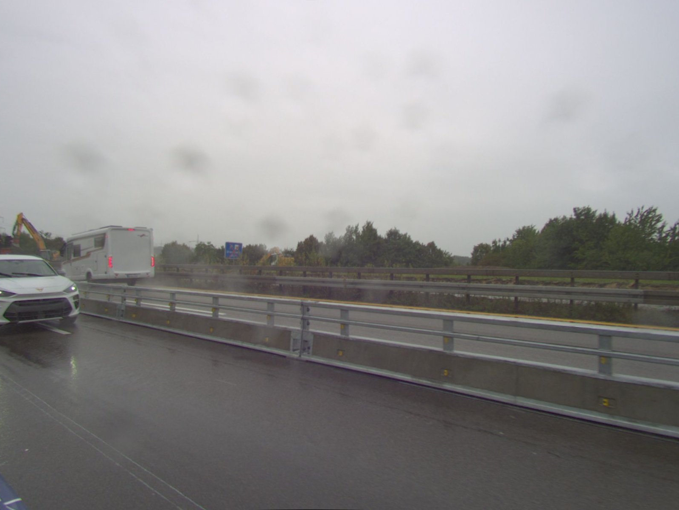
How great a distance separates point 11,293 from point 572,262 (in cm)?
5493

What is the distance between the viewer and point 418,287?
43.9 feet

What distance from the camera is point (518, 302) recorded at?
40.9ft

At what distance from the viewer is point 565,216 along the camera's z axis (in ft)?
177

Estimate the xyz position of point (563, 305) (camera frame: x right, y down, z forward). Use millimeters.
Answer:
(5923, 1305, 11638)

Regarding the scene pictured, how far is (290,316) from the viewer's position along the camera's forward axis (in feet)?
34.8

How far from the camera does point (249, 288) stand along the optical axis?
18517 mm

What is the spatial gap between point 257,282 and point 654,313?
13179mm

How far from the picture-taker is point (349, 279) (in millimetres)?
14922

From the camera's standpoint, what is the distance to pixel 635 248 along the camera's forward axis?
4409 cm

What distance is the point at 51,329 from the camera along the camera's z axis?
9.58m

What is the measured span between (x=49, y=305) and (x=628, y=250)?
51442 millimetres

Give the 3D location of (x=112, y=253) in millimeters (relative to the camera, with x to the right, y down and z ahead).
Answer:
(-10349, -61, 18673)

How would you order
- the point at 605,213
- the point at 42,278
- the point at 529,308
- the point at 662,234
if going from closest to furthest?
the point at 42,278, the point at 529,308, the point at 662,234, the point at 605,213

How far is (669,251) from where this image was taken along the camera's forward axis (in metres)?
43.1

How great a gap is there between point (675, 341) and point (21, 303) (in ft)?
43.3

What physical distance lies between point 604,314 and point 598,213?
4823cm

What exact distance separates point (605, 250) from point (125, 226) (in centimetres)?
4980

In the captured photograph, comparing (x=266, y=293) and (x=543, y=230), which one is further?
(x=543, y=230)

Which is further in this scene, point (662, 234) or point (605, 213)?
point (605, 213)

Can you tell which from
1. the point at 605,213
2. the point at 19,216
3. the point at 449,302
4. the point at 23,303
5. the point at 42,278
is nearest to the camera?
the point at 23,303

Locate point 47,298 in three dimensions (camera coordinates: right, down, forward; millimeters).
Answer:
(-7150, 1048, 9941)

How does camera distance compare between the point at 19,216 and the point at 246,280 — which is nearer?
the point at 246,280
